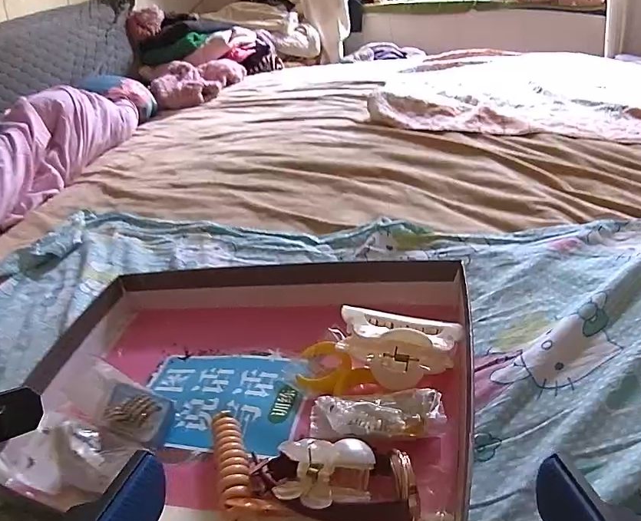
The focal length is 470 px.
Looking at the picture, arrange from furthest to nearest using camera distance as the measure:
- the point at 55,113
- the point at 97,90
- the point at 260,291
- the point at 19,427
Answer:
the point at 97,90 > the point at 55,113 > the point at 260,291 > the point at 19,427

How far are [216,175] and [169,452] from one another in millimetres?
547

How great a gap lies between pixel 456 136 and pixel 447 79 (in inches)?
20.07

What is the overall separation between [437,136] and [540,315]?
44.1 centimetres

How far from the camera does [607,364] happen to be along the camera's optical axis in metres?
0.242

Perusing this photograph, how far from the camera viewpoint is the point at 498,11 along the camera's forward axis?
229.8 cm

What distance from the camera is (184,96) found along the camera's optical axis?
4.821ft

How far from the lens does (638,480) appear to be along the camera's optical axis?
0.166 m

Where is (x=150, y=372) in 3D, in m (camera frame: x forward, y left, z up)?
(0.331, 0.129, -0.081)

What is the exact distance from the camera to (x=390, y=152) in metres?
0.661

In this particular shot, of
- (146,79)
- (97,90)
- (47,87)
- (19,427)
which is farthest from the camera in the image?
(146,79)

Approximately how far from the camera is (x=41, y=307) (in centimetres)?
48.1

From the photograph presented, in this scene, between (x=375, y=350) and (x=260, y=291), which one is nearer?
(x=375, y=350)

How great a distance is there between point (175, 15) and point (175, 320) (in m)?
2.176

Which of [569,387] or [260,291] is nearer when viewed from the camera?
[569,387]

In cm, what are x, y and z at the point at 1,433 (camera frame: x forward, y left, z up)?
(14.5, 12.7, -6.2)

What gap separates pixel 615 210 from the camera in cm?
41.9

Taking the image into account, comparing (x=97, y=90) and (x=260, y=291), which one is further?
(x=97, y=90)

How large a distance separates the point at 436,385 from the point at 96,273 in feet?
1.335

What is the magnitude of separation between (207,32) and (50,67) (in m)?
0.744

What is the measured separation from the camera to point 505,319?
0.307 m

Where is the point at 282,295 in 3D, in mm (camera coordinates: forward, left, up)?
(369, 30, -27)

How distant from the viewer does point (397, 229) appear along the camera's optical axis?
0.425 meters
